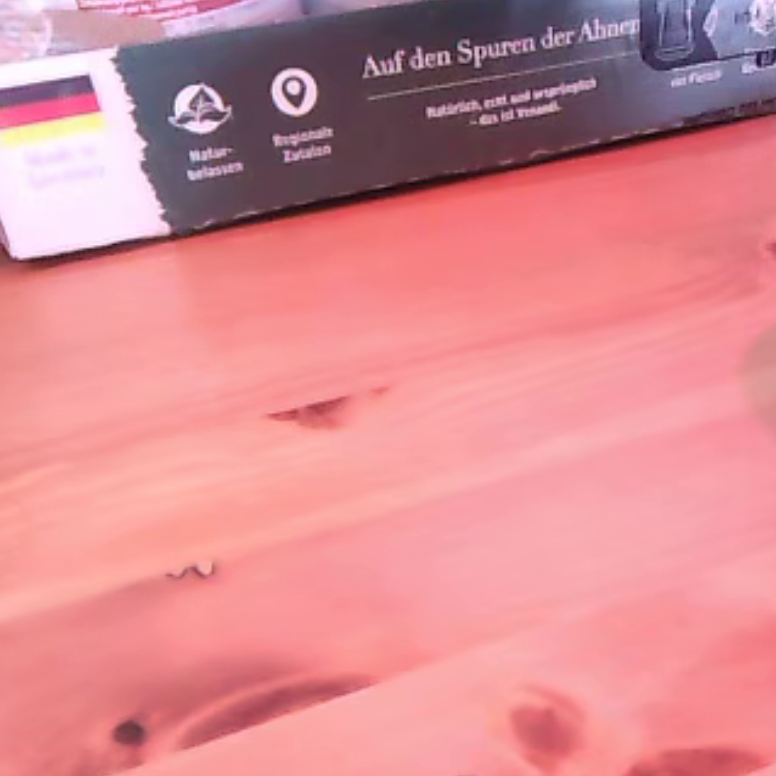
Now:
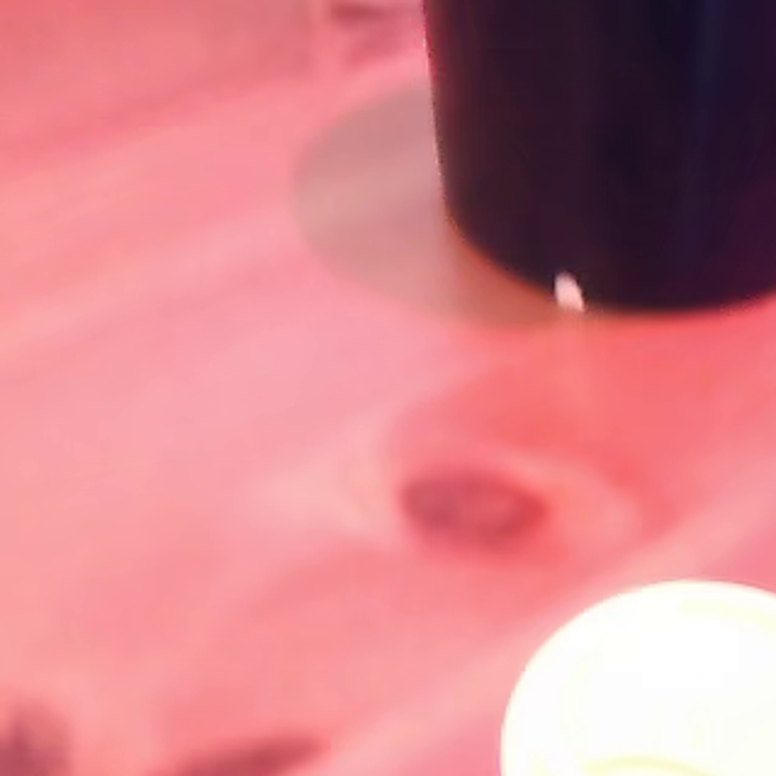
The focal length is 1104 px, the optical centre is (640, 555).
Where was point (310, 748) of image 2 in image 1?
[753, 761]
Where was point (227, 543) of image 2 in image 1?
[692, 610]
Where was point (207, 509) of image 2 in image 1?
[678, 585]
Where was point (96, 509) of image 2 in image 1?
[600, 574]
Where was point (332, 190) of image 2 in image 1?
[769, 375]
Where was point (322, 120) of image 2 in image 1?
[762, 325]
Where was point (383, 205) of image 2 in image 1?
out of view
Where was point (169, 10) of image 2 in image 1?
[649, 242]
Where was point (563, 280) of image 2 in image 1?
out of view
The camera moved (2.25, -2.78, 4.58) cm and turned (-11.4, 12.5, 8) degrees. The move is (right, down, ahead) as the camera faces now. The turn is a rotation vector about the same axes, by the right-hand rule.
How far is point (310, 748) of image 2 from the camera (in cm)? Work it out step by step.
In image 1: (753, 761)
Lens distortion: small
Corrected for the turn = (753, 761) rotated by (11.4, -12.5, -8) degrees = (523, 538)
Disparity in x = 523 - 310 = 213 px
Pixels from centre = 523 - 640 = -117 px
Depth = (focal length · move right - pixels from centre · move ahead) / disparity = (1104 · 2.25 - (-117) · 4.58) / 213 = (2484 - (-535.86)) / 213 = 3019.86 / 213 = 14.2 cm
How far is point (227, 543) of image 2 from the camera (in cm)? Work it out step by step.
In image 1: (692, 610)
Lens distortion: small
Corrected for the turn = (692, 610) rotated by (11.4, -12.5, -8) degrees = (440, 397)
Disparity in x = 440 - 227 = 213 px
Pixels from centre = 440 - 640 = -200 px
Depth = (focal length · move right - pixels from centre · move ahead) / disparity = (1104 · 2.25 - (-200) · 4.58) / 213 = (2484 - (-916)) / 213 = 3400 / 213 = 16.0 cm
